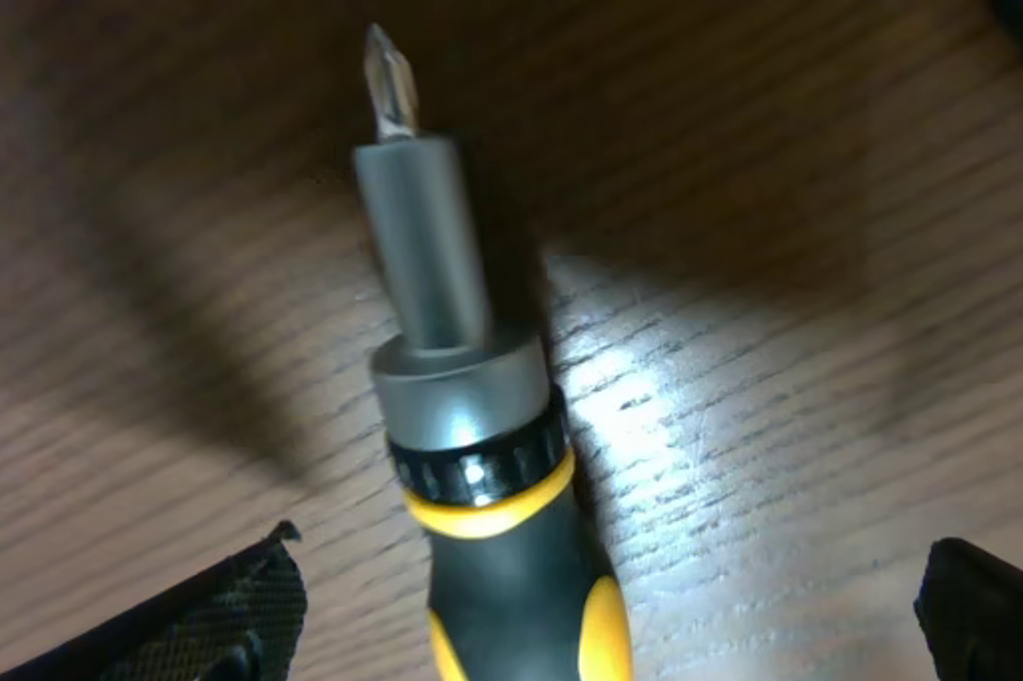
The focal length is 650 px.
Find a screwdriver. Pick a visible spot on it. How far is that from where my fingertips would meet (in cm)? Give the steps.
Where the fingertips would meet: pixel (604, 594), depth ≈ 9.5 cm
Screwdriver: pixel (528, 626), depth ≈ 8.7 cm
Ahead = object depth − fingertip depth = 8.7 − 9.5 = -0.8 cm
Right of the fingertips ≈ -1.0 cm
Down from the fingertips ≈ 0.1 cm
Straight-line distance = √(ahead² + right² + down²) = √((-0.8)² + (-1.0)² + 0.1²) = 1.3 cm
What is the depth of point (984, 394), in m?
0.109
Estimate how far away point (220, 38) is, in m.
0.077
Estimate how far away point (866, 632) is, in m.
0.134
